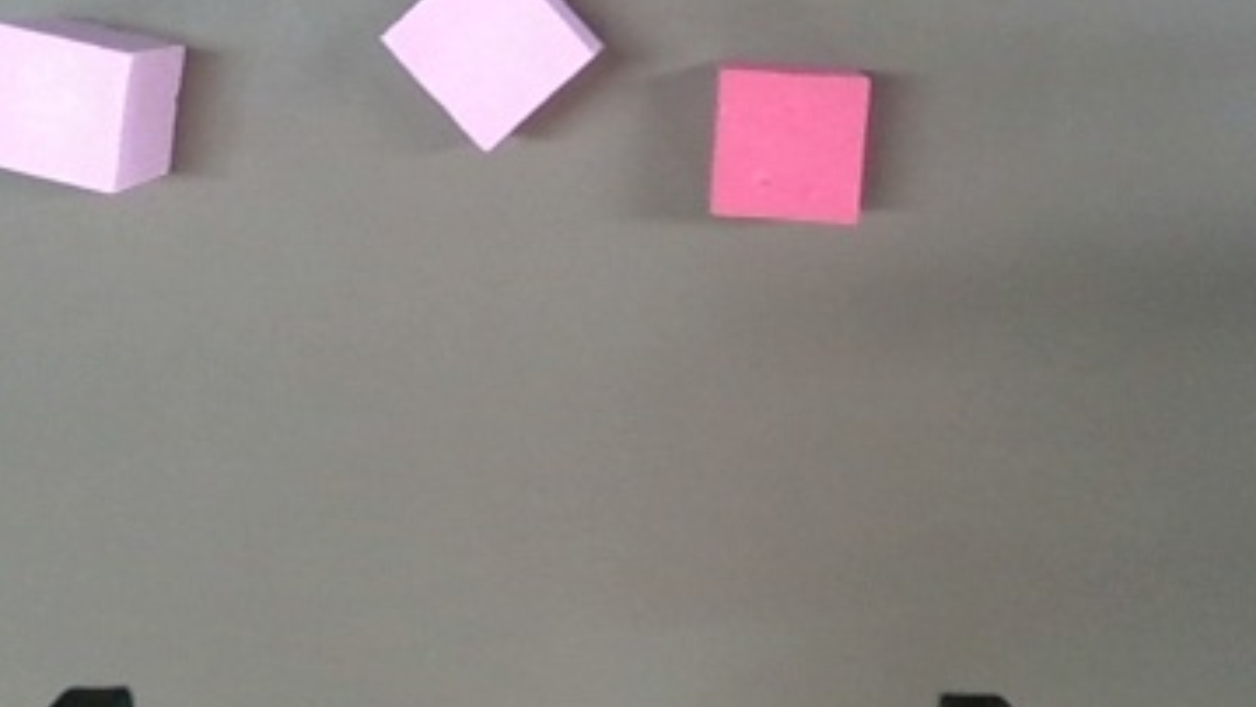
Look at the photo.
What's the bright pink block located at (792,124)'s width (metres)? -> about 0.059 m
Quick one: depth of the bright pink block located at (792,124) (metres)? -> about 0.546 m
